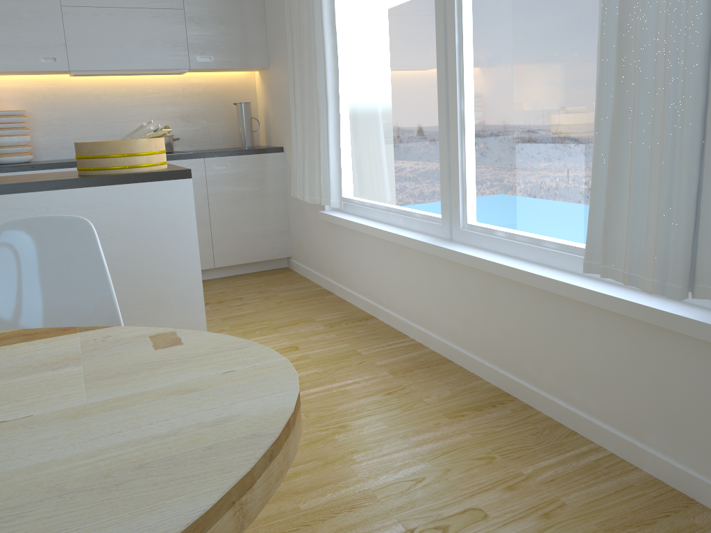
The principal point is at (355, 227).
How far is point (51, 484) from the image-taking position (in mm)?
696

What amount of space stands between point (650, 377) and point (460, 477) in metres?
0.65

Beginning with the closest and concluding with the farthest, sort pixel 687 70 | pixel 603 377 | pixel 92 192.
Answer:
pixel 687 70 < pixel 603 377 < pixel 92 192

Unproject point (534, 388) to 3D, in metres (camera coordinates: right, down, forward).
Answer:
(0.68, 0.61, 2.34)

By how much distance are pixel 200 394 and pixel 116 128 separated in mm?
4200

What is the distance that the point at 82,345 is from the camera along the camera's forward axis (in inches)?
45.2

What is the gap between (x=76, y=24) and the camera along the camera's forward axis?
4.12 meters

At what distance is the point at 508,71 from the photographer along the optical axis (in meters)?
2.39

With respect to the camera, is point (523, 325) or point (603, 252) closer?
point (603, 252)

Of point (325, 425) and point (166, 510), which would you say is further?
point (325, 425)

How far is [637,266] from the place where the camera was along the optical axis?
169 cm

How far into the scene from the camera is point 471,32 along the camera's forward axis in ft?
8.44

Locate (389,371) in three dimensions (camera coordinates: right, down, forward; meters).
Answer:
(0.15, 0.64, 2.75)

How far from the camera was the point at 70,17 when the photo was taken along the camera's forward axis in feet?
13.4

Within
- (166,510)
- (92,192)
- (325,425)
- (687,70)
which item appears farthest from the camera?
(92,192)

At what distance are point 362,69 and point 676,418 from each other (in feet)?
7.99

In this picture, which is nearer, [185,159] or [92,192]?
[92,192]

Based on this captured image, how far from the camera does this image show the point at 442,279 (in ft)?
9.31

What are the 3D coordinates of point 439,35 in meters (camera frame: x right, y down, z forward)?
(0.37, -0.85, 2.73)

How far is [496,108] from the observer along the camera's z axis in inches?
98.0

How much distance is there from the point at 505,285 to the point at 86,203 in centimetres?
169

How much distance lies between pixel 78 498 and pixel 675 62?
5.10ft

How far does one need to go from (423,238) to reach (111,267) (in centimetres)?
139
